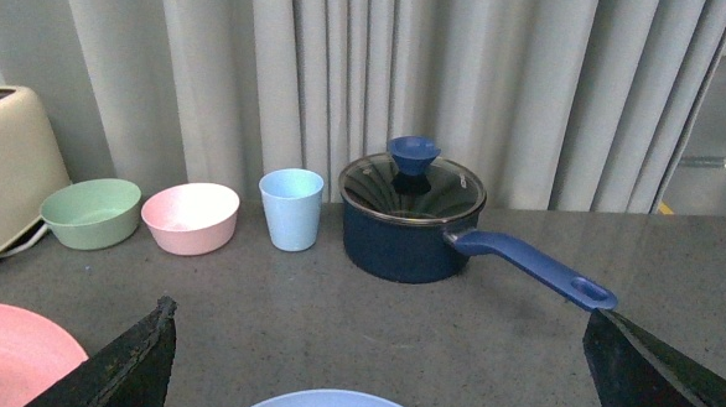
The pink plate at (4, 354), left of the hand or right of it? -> Left
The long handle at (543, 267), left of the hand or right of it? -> Right
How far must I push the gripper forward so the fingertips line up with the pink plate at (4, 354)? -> 22.1 cm
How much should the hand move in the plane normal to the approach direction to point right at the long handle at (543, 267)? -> Right: 16.5 cm, down: 17.8 cm
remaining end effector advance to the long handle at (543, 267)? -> 25.9 cm
